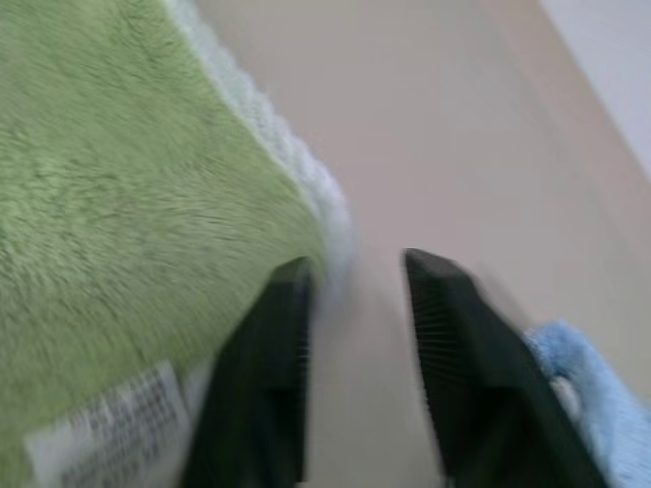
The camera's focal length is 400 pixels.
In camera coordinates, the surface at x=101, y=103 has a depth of 10.0 cm.
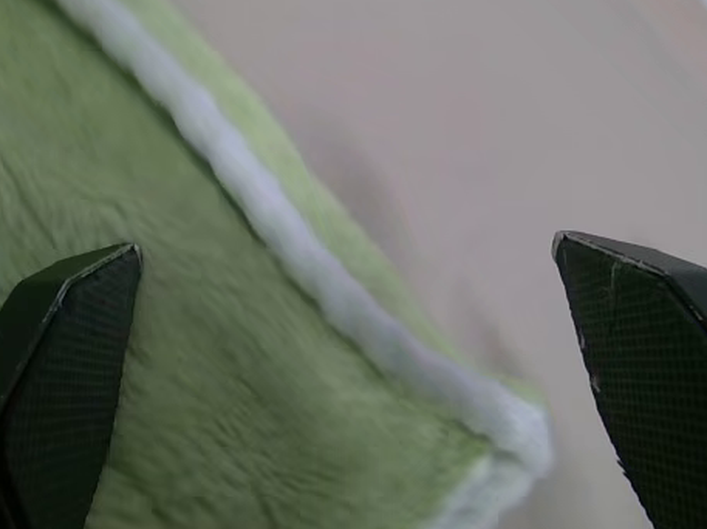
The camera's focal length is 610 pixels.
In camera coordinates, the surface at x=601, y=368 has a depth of 9.3 cm.
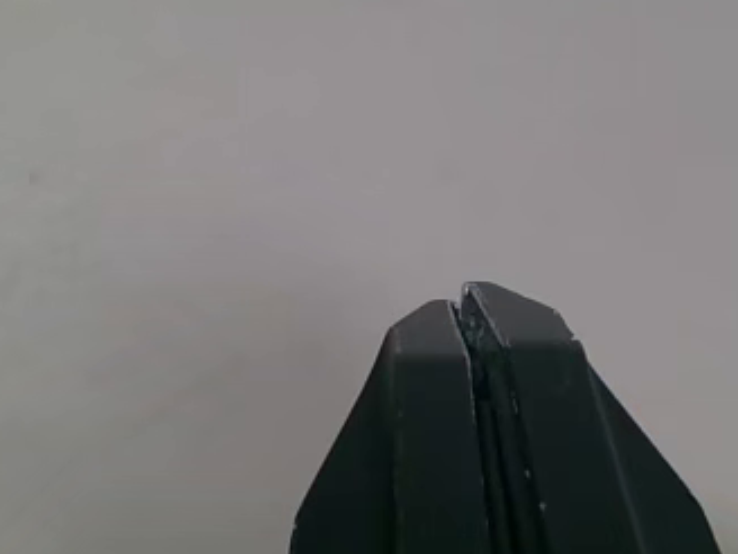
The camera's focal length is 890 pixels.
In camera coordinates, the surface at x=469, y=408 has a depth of 7.0 cm.
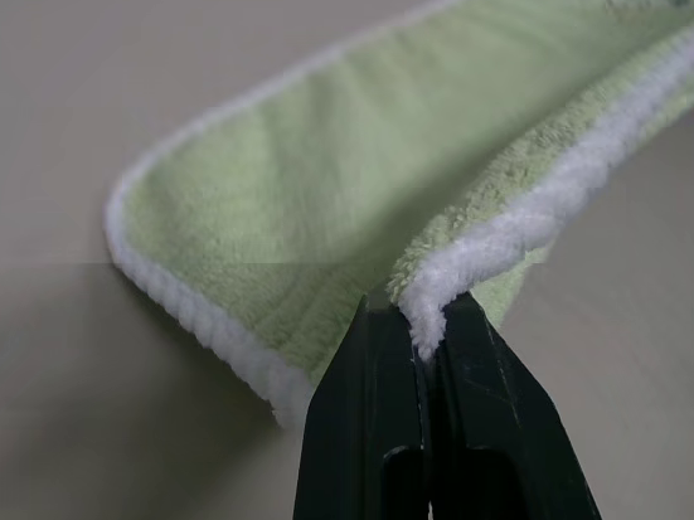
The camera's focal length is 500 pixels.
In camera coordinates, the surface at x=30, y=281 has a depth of 16.6 cm.
